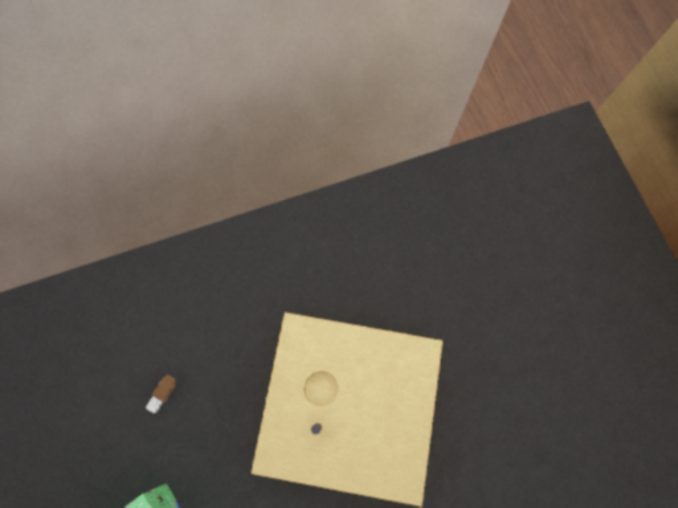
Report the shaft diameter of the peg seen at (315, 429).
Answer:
About 1.0 centimetres
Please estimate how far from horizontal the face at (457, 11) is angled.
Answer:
About 90 deg
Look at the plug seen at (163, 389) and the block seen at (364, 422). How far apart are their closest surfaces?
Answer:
About 11.5 centimetres
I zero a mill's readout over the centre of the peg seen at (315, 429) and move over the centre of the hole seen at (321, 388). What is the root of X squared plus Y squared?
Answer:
About 4.1 centimetres
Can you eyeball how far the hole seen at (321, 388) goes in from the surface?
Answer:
About 1.7 centimetres
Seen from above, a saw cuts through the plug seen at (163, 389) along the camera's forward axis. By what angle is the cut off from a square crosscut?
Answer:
About 61 deg
